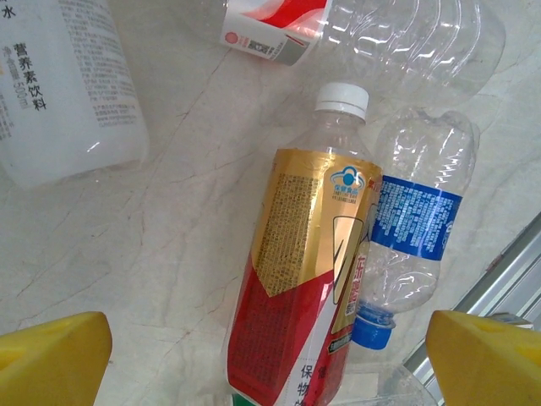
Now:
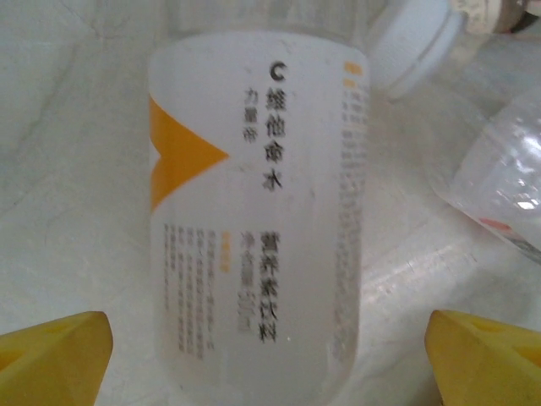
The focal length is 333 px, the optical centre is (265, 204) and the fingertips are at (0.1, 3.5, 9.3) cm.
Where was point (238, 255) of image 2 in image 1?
[5, 62]
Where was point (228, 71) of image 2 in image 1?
out of view
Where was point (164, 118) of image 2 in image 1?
out of view
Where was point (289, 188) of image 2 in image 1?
[21, 14]
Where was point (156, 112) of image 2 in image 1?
out of view
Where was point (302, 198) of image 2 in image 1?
[32, 20]
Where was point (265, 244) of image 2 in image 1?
[17, 51]
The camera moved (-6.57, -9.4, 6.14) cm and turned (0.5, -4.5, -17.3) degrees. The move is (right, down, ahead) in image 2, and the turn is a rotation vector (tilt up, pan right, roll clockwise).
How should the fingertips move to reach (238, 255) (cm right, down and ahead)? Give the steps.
Match in image 1: (5, 62)
Lens distortion: small
Without the rotation = (5, 62) rotated by (-0.5, 4.5, 17.3) degrees = (95, 9)
Parallax in y = 9 - 255 = -246 px
Pixels from centre = 9 - 204 = -195 px
Depth = (focal length × move down - pixels from centre × move ahead) / parallax = (333 × (-9.4) - (-195) × 6.14) / (-246) = (-3130.2 - (-1197.3)) / (-246) = -1932.9 / (-246) = 7.9 cm
Right of the camera = (x - centre x) × depth / focal length = (238 - 265) × 7.9 / 333 = -0.6 cm
Down from the camera = (y - centre y) × depth / focal length = (255 - 204) × 7.9 / 333 = 1.2 cm
Offset = (right, down, depth) - fingertips = (-0.6, 1.2, 7.9) - (0.1, 3.5, 9.3) = (-0.7, -2.3, -1.4) cm
If I closed now, would that point be between the fingertips? no
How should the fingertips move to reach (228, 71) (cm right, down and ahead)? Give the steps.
Match in image 1: out of view, so can't triangulate
Depth ≈ 7.3 cm
Right of the camera = (x - centre x) × depth / focal length = (228 - 265) × 7.3 / 333 = -0.8 cm
Down from the camera = (y - centre y) × depth / focal length = (71 - 204) × 7.3 / 333 = -2.9 cm
Offset = (right, down, depth) - fingertips = (-0.8, -2.9, 7.3) - (0.1, 3.5, 9.3) = (-0.9, -6.4, -2.0) cm
If I closed now, would that point be between the fingertips? no
